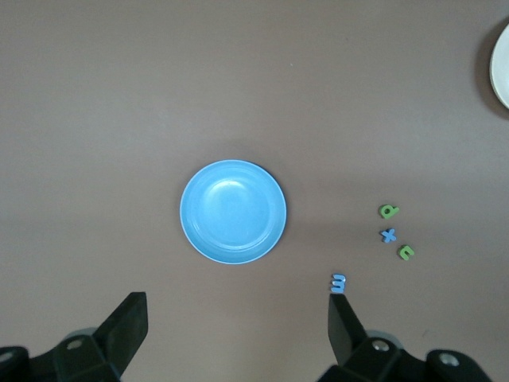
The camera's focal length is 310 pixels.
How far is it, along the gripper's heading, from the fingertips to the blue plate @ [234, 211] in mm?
Around 436 millimeters forward.

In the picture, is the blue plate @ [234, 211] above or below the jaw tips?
The blue plate @ [234, 211] appears above the jaw tips in the picture.

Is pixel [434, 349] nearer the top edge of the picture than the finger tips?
No.

